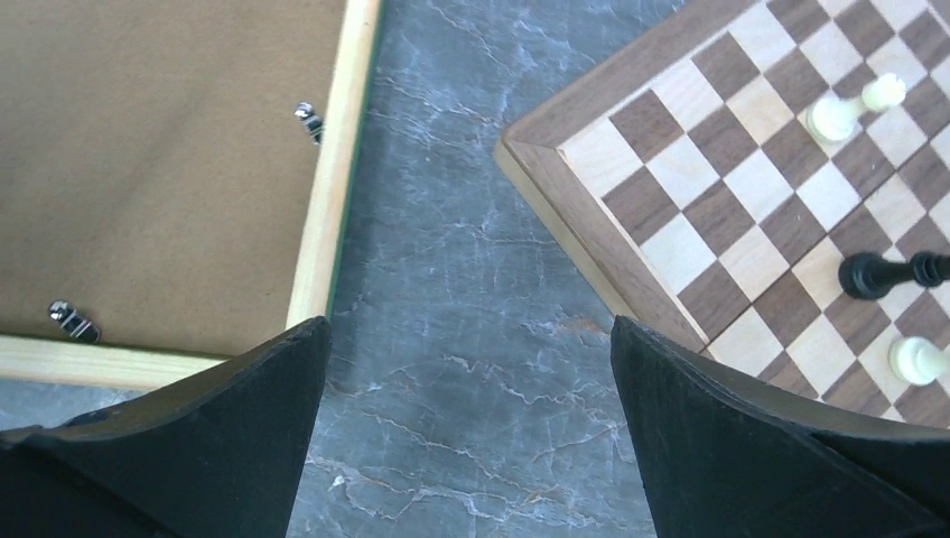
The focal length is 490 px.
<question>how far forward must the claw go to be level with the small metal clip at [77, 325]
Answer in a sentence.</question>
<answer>The approach depth from the fingertips to the small metal clip at [77, 325] is about 1.3 inches.</answer>
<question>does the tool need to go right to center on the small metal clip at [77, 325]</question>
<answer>No.</answer>
